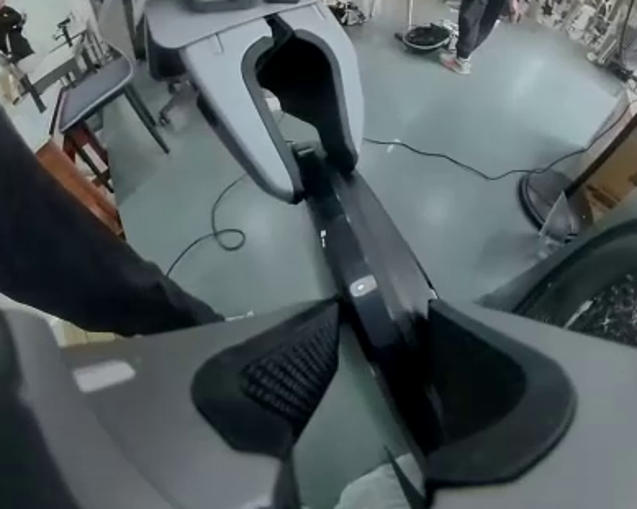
Prompt: Which is closest to the camera between the point at x=546, y=5 and the point at x=580, y=210?
Response: the point at x=580, y=210

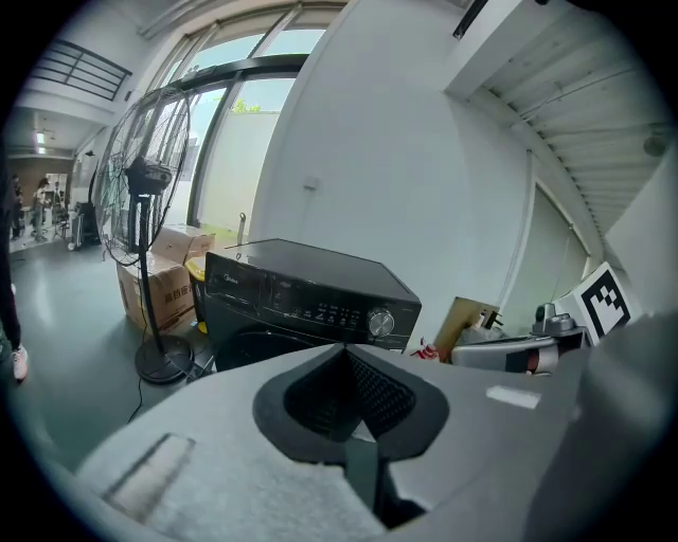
Prompt: Which is closest to the camera between the point at x=438, y=187 and the point at x=359, y=337?
Response: the point at x=359, y=337

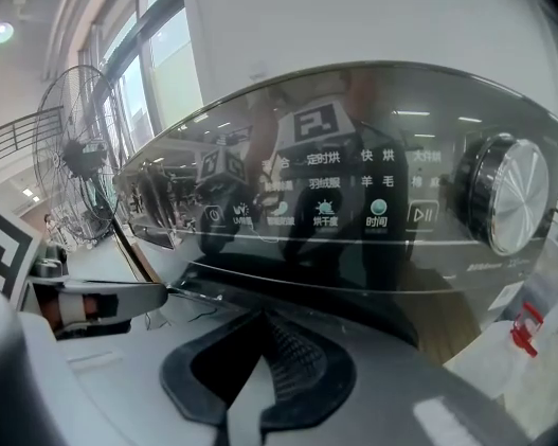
Prompt: Which is closest to the camera between the point at x=316, y=137 and the point at x=144, y=179?
Response: the point at x=316, y=137

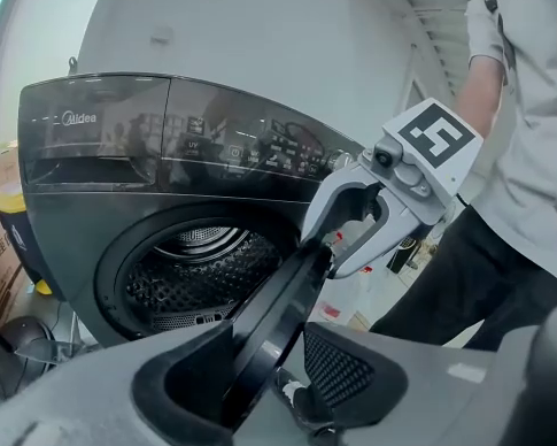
Prompt: Which is closest to the camera between the point at x=199, y=270 and the point at x=154, y=123?
Response: the point at x=154, y=123

